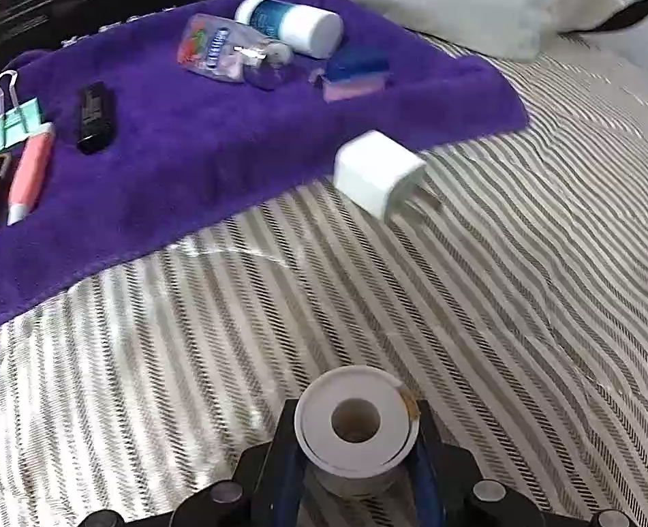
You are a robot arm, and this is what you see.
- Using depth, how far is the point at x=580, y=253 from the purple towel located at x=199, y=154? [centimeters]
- ~17.5 cm
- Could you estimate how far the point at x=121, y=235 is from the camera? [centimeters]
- Approximately 15.4 cm.
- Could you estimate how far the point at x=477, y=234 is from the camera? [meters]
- It's roughly 0.177 m from the lens.
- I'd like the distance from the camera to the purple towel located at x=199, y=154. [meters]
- It's 0.152 m away.
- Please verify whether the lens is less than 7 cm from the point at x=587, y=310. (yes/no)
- No.
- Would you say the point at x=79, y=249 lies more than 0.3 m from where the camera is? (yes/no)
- No.
